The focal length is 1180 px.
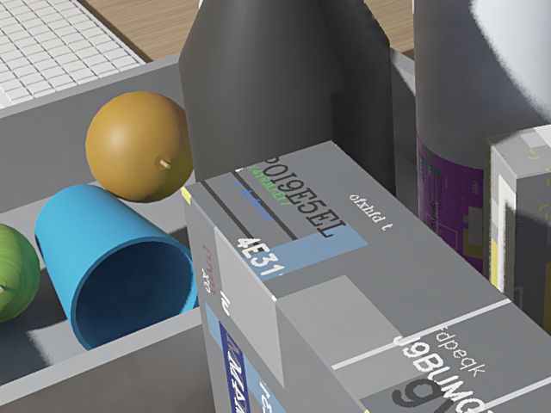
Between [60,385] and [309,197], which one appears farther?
[60,385]

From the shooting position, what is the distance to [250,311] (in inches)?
15.57

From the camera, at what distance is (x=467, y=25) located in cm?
51.2

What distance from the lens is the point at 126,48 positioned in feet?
3.401

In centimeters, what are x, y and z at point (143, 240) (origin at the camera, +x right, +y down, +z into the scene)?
(-7.3, 1.9, 65.7)

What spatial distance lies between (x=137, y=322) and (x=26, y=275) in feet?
0.234

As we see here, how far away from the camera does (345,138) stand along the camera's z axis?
470 mm

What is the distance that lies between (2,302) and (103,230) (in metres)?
0.081

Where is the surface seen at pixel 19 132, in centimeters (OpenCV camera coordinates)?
(-17.8, -5.1, 82.2)

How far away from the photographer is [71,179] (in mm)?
859

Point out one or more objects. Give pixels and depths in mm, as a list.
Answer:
- cup (120,280): 739 mm

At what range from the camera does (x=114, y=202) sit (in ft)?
2.327

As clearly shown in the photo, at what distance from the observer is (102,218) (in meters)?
0.682

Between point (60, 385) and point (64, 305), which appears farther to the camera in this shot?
point (64, 305)

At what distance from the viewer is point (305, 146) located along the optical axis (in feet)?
1.526

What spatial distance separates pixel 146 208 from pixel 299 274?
0.465 meters

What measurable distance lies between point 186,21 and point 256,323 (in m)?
0.751

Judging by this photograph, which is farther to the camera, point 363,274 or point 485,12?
point 485,12
